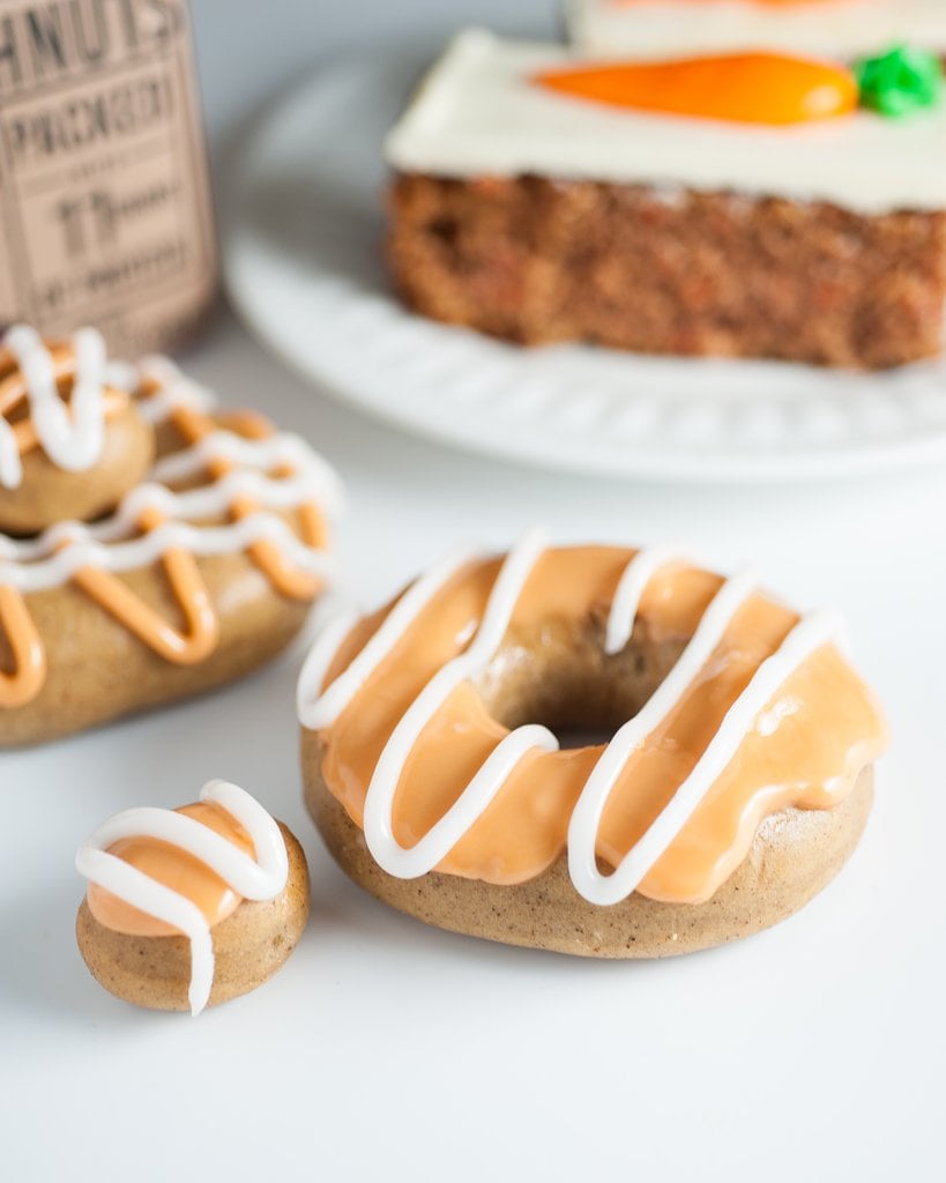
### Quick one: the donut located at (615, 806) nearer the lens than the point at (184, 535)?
yes

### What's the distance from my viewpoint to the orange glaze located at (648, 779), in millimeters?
Depth: 288 millimeters.

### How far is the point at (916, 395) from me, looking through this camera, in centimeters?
Its depth is about 40.1 centimeters.

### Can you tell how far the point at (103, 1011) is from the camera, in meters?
About 0.293 meters from the camera.

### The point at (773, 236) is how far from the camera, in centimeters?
About 41.5 centimeters from the camera.

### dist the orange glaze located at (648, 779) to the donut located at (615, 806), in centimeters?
It comes to 0.6 centimeters.

